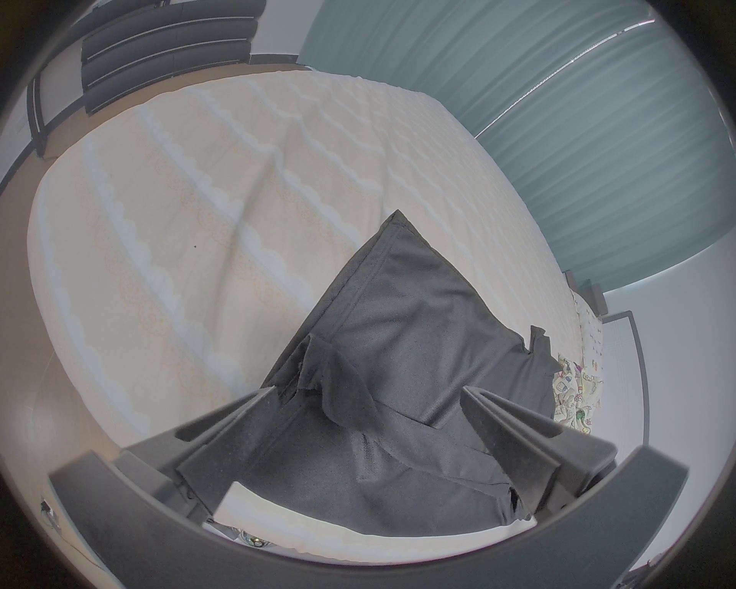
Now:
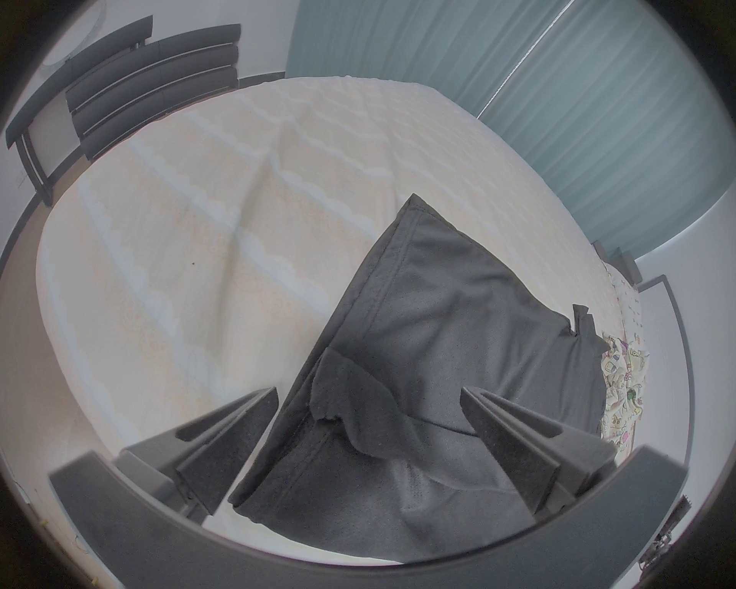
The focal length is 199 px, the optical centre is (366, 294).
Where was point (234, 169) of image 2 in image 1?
[240, 160]
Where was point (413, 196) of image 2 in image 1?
[397, 211]
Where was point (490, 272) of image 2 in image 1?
[454, 287]
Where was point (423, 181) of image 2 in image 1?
[409, 197]
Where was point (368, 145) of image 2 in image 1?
[366, 155]
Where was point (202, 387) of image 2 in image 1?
[196, 358]
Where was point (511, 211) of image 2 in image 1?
[486, 234]
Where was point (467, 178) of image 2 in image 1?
[451, 198]
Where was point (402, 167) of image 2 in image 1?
[392, 181]
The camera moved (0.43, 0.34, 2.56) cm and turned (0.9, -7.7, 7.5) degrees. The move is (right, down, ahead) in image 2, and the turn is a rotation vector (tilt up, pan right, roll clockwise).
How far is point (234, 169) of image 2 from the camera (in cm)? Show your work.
In image 1: (240, 160)
Lens distortion: too large to triangulate
Estimated depth ≈ 14.5 cm
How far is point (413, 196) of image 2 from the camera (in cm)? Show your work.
In image 1: (397, 211)
Lens distortion: too large to triangulate
Estimated depth ≈ 19.8 cm
